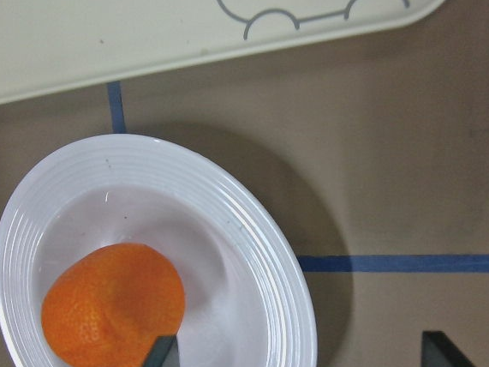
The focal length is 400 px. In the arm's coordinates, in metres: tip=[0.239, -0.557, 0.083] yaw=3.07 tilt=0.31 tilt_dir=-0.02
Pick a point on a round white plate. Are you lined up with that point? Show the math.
Round white plate: pixel (105, 189)
Spot straight below the gripper: (328, 285)
Offset right in the image ≈ -0.131 m
Offset up in the image ≈ 0.057 m
Image right, in the arm's axes = (cos(yaw), sin(yaw)) = (cos(3.07), sin(3.07)) = (-0.997, 0.072)
Image up, in the arm's axes = (-sin(yaw), cos(yaw)) = (-0.072, -0.997)
Move = offset right * image right + offset up * image up = -0.131 * (-0.997, 0.072) + 0.057 * (-0.072, -0.997) = (0.127, -0.066) m
Goal = tip + move = (0.239, -0.557) + (0.127, -0.066) = (0.366, -0.623) m
Distance to move = sqrt(0.127^2 + (-0.066)^2) = 0.143 m
Lined up (within 0.02 m)? 0.143 >= 0.02, so no
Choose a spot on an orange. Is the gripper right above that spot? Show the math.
Orange: pixel (118, 298)
Spot straight below the gripper: (328, 285)
Offset right in the image ≈ -0.098 m
Offset up in the image ≈ 0.005 m (as if seen from straight overhead; perspective puts the point's pixel below the landing spot)
Image right, in the arm's axes = (cos(yaw), sin(yaw)) = (cos(3.07), sin(3.07)) = (-0.997, 0.072)
Image up, in the arm's axes = (-sin(yaw), cos(yaw)) = (-0.072, -0.997)
Move = offset right * image right + offset up * image up = -0.098 * (-0.997, 0.072) + 0.005 * (-0.072, -0.997) = (0.097, -0.012) m
Goal = tip + move = (0.239, -0.557) + (0.097, -0.012) = (0.336, -0.569) m
Distance to move = sqrt(0.097^2 + (-0.012)^2) = 0.098 m
Lined up (within 0.02 m)? 0.098 >= 0.02, so no
